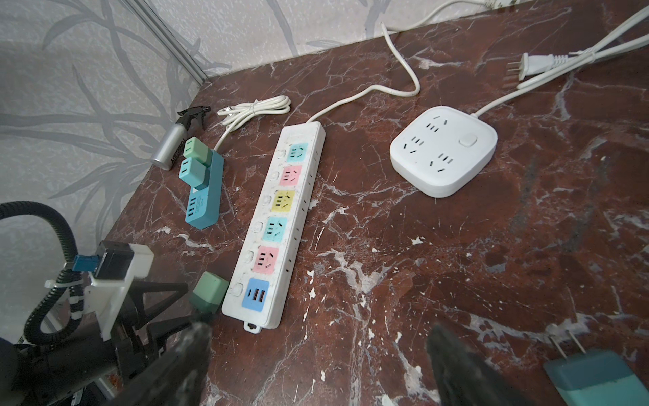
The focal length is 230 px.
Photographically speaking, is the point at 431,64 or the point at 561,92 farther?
the point at 431,64

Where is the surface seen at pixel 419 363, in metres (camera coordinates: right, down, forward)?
(0.101, 0.144, 0.222)

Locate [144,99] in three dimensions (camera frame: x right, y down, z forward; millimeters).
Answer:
(-512, -293, 685)

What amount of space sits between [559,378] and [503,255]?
0.314 feet

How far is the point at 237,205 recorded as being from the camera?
42.8cm

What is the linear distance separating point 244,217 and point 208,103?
17.57 inches

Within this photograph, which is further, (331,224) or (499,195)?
(331,224)

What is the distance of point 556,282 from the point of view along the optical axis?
0.207 m

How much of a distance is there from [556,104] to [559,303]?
0.721 feet

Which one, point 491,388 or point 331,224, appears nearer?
point 491,388

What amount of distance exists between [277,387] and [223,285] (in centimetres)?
14.6

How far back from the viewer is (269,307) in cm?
27.8

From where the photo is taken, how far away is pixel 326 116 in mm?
434

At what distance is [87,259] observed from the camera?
229mm

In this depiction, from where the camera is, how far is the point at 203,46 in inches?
27.48

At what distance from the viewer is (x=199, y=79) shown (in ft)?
2.605

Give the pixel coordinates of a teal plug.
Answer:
[597, 376]

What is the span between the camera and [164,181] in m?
0.576
